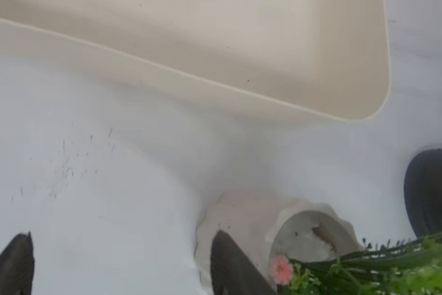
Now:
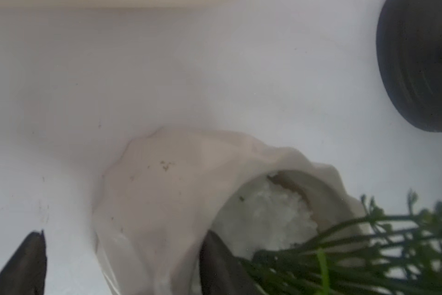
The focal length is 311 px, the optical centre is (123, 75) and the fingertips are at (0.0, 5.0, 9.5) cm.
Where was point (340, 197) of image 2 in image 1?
[352, 240]
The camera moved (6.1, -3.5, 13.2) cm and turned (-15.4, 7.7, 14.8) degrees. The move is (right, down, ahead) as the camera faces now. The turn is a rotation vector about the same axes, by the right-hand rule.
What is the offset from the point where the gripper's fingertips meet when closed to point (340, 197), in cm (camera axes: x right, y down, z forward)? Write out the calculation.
Match in image 1: (352, 240)
Lens distortion: small, but non-square pixels can throw off triangulation
Depth ~ 10.7 cm
Right of the camera ~ 7.5 cm
Down from the camera ~ 3.9 cm
From the fingertips = (right, down, depth) - fingertips = (7.5, 3.9, 10.7) - (0.0, 5.0, 9.5) = (7.5, -1.1, 1.2) cm
If I closed now, would that point be between the fingertips? no
